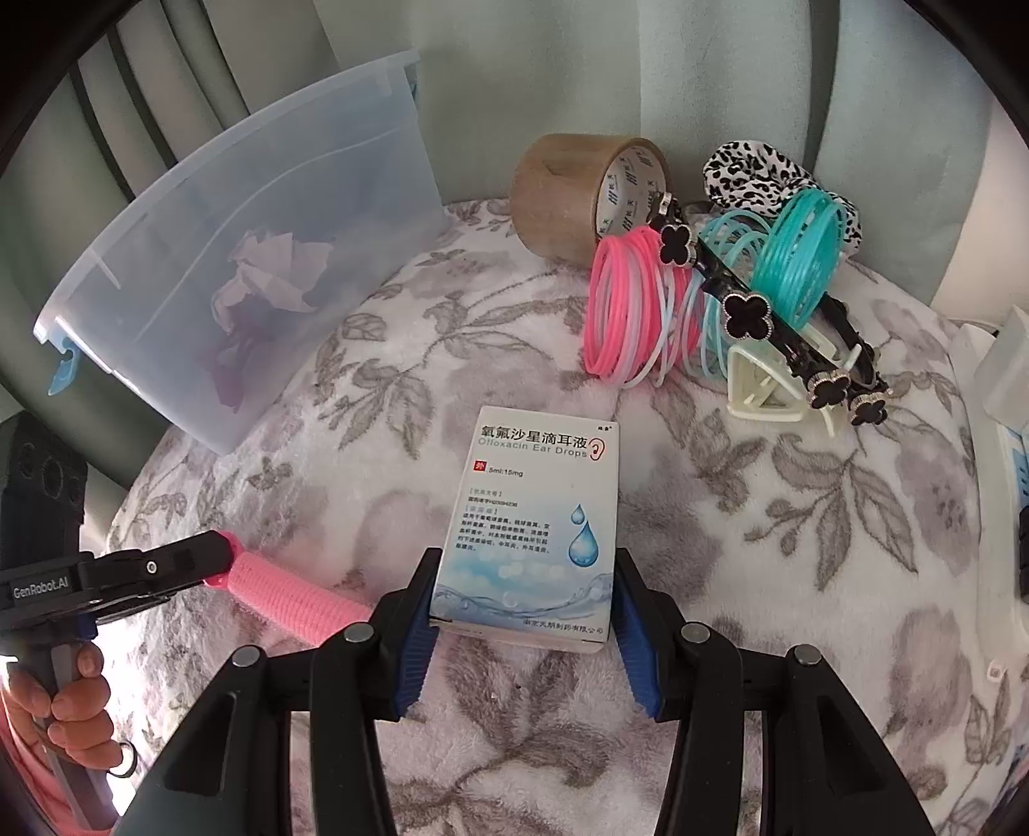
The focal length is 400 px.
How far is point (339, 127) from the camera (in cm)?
19.2
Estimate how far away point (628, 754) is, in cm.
9.1
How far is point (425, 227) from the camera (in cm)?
27.7
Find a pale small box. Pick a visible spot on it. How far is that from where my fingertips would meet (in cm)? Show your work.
Where the fingertips would meet: at (518, 554), depth: about 12.9 cm
Pale small box: at (527, 570), depth: about 10.3 cm
Forward = object depth - fingertip depth = 10.3 - 12.9 = -2.6 cm
Right of the fingertips: about 0.2 cm
Down from the fingertips: about -0.3 cm
Distance = sqrt(forward^2 + right^2 + down^2) = sqrt((-2.6)^2 + 0.2^2 + (-0.3)^2) = 2.6 cm
